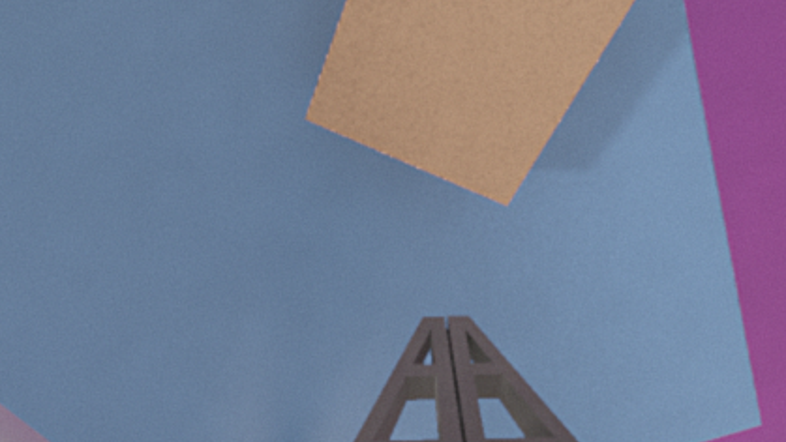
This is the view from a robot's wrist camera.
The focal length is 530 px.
lateral gap from the jaws to the box located at (468, 47) (meters) ... 0.030 to the right
remaining end effector advance to the box located at (468, 47) (meters) ... 0.217
point (357, 266) depth along approach from the fingertips (meters) ... 0.272
camera depth of point (271, 394) (meters) ... 0.513
point (105, 51) sideways correction (meters) ... 0.193 to the left
